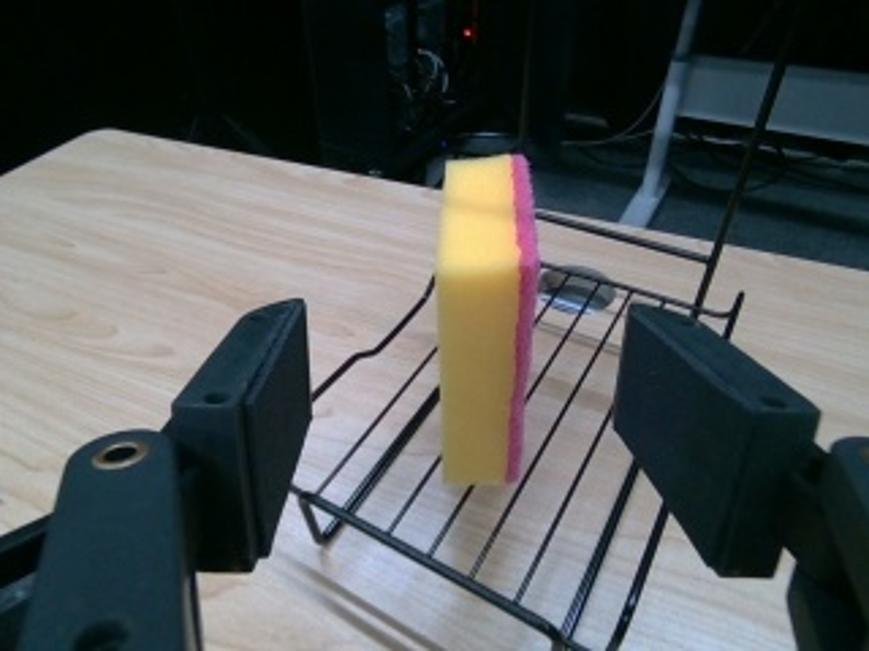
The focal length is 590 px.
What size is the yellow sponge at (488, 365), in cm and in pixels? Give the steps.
Physical size: about 12.1 cm
Edge pixels: (488, 158), (488, 481)
Size in pixels = 481 - 158 = 323 px
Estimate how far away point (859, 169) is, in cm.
167.0
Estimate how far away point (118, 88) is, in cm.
121.0
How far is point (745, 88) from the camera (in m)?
1.352
